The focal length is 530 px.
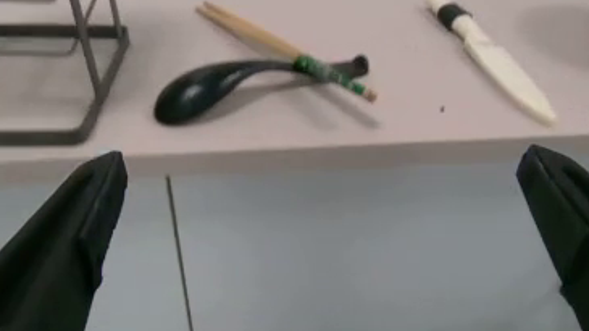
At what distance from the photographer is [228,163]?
0.33 metres

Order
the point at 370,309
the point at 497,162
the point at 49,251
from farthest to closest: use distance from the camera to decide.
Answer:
1. the point at 370,309
2. the point at 497,162
3. the point at 49,251

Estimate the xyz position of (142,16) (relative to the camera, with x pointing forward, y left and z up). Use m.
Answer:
(0.485, 0.139, 0.135)

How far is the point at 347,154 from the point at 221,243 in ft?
0.40

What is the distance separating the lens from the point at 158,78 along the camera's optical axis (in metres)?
0.39

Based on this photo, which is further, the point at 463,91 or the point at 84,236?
the point at 463,91

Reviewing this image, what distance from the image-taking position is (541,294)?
1.609 feet

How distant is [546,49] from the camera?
45.7cm

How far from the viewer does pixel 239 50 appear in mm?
434

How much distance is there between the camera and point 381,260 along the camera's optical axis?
0.43 meters

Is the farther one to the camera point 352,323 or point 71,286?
point 352,323

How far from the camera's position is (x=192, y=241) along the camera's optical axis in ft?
1.26

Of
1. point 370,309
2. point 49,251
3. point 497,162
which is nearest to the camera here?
point 49,251

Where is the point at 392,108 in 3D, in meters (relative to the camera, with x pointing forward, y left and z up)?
(0.370, -0.067, 0.039)

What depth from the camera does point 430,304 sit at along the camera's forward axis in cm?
47.5

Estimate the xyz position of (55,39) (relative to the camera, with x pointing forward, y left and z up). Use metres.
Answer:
(0.438, 0.198, 0.104)

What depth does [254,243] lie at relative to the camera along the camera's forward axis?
1.291 feet

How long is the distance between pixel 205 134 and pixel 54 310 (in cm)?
25.5

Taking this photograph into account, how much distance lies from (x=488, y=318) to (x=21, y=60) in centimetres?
46.8

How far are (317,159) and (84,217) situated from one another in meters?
0.24

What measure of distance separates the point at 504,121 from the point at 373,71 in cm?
10.5

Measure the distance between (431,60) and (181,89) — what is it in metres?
0.21

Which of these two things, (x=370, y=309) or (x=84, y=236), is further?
(x=370, y=309)
